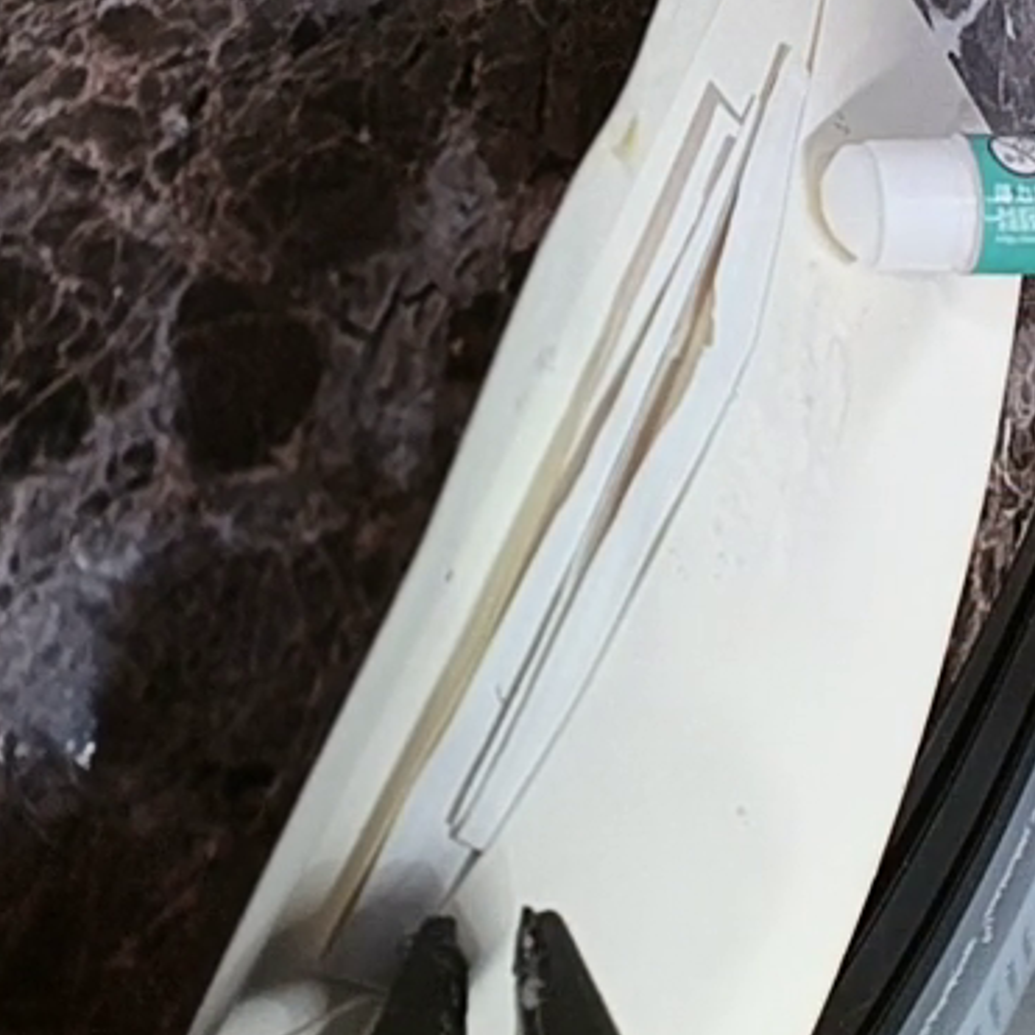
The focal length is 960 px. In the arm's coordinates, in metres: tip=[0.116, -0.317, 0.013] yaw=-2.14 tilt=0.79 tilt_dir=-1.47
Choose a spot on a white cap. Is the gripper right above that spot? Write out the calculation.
White cap: pixel (899, 196)
Spot straight below the gripper: (459, 933)
Gap right in the image ≈ 0.073 m
Gap up in the image ≈ 0.092 m
Image right, in the arm's axes = (cos(yaw), sin(yaw)) = (cos(-2.14), sin(-2.14)) = (-0.539, -0.842)
Image up, in the arm's axes = (-sin(yaw), cos(yaw)) = (0.842, -0.539)
Move = gap right × image right + gap up × image up = 0.073 × (-0.539, -0.842) + 0.092 × (0.842, -0.539) = (0.038, -0.111) m
Target = tip + move = (0.116, -0.317) + (0.038, -0.111) = (0.154, -0.428) m
Length of the move = √(0.038² + (-0.111)²) = 0.117 m
Lined up (within 0.02 m)? 0.117 ≥ 0.02, so no
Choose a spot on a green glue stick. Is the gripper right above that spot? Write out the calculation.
Green glue stick: pixel (969, 202)
Spot straight below the gripper: (459, 933)
Gap right in the image ≈ 0.079 m
Gap up in the image ≈ 0.091 m
Image right, in the arm's axes = (cos(yaw), sin(yaw)) = (cos(-2.14), sin(-2.14)) = (-0.539, -0.842)
Image up, in the arm's axes = (-sin(yaw), cos(yaw)) = (0.842, -0.539)
Move = gap right × image right + gap up × image up = 0.079 × (-0.539, -0.842) + 0.091 × (0.842, -0.539) = (0.034, -0.116) m
Target = tip + move = (0.116, -0.317) + (0.034, -0.116) = (0.150, -0.433) m
Length of the move = √(0.034² + (-0.116)²) = 0.121 m
Lined up (within 0.02 m)? 0.121 ≥ 0.02, so no
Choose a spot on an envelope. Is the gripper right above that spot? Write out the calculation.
Envelope: pixel (634, 712)
Spot straight below the gripper: (459, 933)
Gap right in the image ≈ 0.028 m
Gap up in the image ≈ 0.021 m
Image right, in the arm's axes = (cos(yaw), sin(yaw)) = (cos(-2.14), sin(-2.14)) = (-0.539, -0.842)
Image up, in the arm's axes = (-sin(yaw), cos(yaw)) = (0.842, -0.539)
Move = gap right × image right + gap up × image up = 0.028 × (-0.539, -0.842) + 0.021 × (0.842, -0.539) = (0.003, -0.035) m
Target = tip + move = (0.116, -0.317) + (0.003, -0.035) = (0.119, -0.352) m
Length of the move = √(0.003² + (-0.035)²) = 0.035 m
Lined up (within 0.02 m)? 0.035 ≥ 0.02, so no
